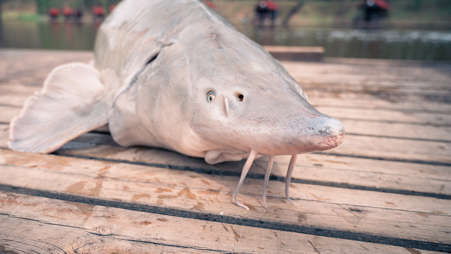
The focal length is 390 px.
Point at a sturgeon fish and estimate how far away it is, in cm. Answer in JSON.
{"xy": [177, 91], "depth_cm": 46.2}
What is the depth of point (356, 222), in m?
0.399
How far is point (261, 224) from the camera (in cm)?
39.4
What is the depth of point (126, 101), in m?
0.528
